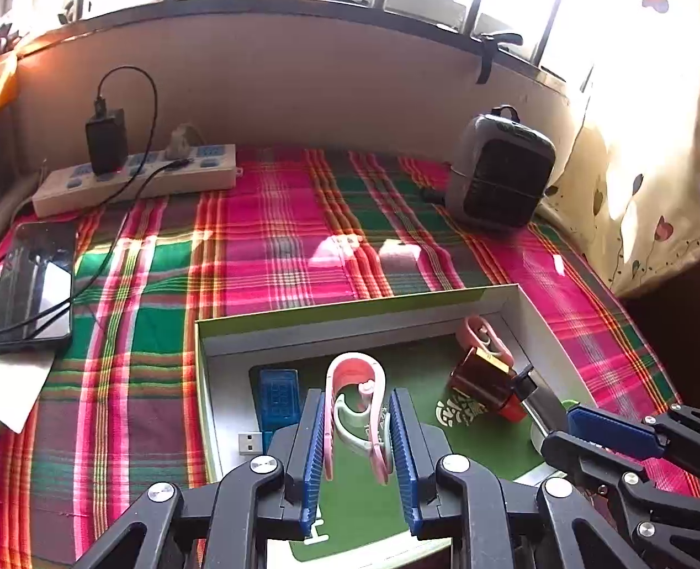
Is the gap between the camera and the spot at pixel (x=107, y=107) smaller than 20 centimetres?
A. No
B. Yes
A
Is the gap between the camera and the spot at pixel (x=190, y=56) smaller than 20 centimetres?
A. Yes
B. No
B
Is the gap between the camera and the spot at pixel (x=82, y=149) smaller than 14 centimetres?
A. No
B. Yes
A
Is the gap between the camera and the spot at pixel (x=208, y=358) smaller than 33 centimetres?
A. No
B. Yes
B
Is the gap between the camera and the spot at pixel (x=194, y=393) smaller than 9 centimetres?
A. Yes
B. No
B
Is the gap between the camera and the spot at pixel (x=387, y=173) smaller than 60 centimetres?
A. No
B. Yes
B
